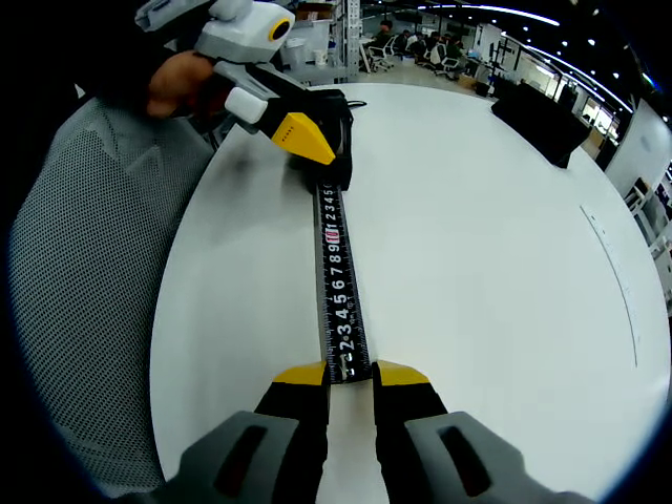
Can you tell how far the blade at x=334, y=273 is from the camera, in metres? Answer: approx. 0.147 metres
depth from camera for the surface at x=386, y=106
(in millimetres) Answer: approx. 328 millimetres
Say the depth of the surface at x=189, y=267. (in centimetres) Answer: approx. 16.5 centimetres
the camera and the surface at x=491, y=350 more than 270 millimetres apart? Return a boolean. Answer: false
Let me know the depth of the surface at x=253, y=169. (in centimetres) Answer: approx. 23.2 centimetres
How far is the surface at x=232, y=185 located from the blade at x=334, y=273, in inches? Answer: approx. 6.6 inches
